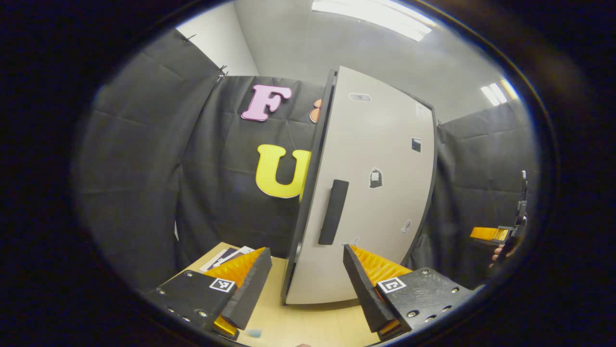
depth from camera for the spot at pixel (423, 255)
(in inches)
24.8 in.

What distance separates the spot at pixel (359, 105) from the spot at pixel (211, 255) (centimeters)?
106.3 cm.

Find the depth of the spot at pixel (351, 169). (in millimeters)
361 mm.

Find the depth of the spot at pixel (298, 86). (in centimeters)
102.5 cm.

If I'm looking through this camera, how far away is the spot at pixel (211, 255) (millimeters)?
656 mm.

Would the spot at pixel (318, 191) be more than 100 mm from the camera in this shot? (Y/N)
Y.

